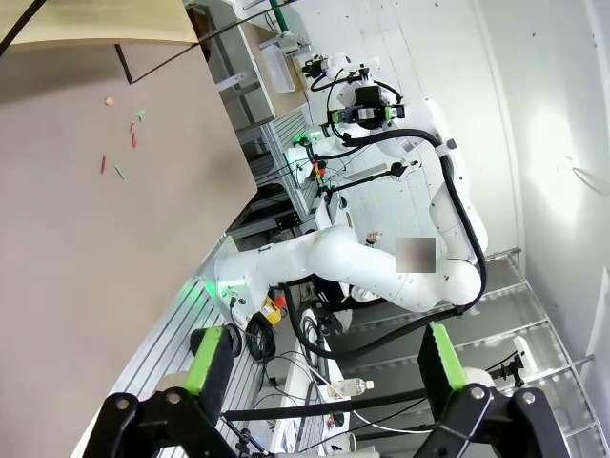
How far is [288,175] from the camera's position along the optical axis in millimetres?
1993

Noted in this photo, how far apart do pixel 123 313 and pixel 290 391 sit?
0.696m

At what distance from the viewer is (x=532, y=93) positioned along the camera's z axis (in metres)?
2.419

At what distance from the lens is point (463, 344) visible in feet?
10.506

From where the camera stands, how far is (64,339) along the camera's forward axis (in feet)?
1.128

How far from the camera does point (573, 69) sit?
1.651 meters

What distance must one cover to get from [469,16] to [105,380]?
12.890 ft

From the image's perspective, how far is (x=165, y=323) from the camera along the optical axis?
0.720 m

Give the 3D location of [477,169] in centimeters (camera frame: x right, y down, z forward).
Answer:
(187.6, -86.8, 351.7)

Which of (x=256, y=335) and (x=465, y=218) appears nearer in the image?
(x=465, y=218)

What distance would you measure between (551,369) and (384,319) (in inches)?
79.32

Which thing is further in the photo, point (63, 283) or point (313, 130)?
point (313, 130)

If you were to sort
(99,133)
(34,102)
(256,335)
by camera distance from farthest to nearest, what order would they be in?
1. (256,335)
2. (99,133)
3. (34,102)

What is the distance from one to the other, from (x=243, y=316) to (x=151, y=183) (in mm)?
539

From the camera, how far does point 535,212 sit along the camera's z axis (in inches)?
123.36

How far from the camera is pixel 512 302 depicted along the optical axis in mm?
3378

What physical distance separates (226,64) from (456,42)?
2522 millimetres

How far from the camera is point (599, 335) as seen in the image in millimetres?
2091

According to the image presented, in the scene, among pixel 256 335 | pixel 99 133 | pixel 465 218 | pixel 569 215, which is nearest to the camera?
pixel 99 133

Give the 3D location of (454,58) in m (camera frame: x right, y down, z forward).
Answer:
(1.471, -1.935, 2.987)

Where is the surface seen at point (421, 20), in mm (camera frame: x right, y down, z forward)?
(1120, -2294, 2861)

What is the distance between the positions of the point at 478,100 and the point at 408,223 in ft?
5.370
